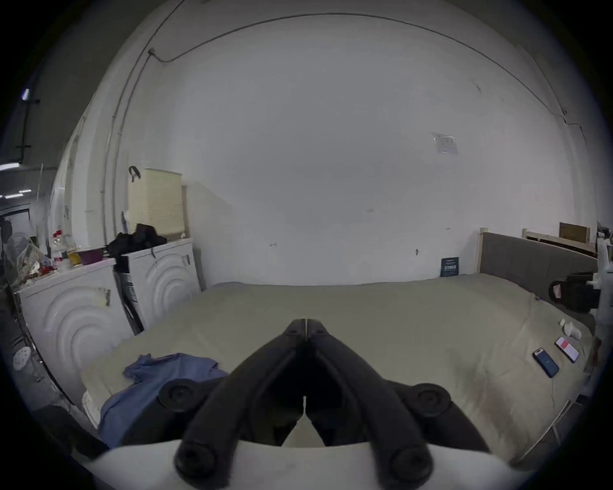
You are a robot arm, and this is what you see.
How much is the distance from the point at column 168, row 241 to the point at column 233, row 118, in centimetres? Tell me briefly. 102.6 cm or so.
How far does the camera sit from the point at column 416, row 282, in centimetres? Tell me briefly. It's 104.6 cm away.
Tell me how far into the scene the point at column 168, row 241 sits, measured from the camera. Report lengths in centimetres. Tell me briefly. About 101.5 cm from the camera.
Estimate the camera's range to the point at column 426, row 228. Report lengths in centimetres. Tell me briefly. 108.3 cm.
